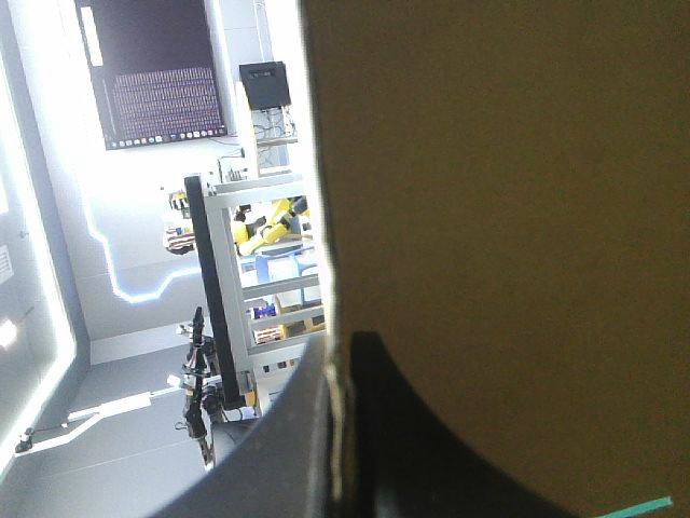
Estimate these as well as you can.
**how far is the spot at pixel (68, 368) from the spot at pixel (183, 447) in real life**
About 1.41 meters

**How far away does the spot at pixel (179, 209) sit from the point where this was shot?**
About 3.88 meters

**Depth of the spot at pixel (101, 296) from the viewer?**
About 4.90 meters

